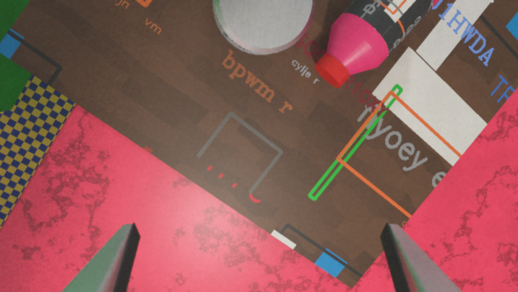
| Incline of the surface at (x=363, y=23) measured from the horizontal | 31° |
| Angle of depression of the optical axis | 74° |
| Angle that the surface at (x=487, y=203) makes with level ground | 0° |
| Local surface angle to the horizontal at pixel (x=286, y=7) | 0° |
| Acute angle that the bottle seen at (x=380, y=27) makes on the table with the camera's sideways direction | 47° |
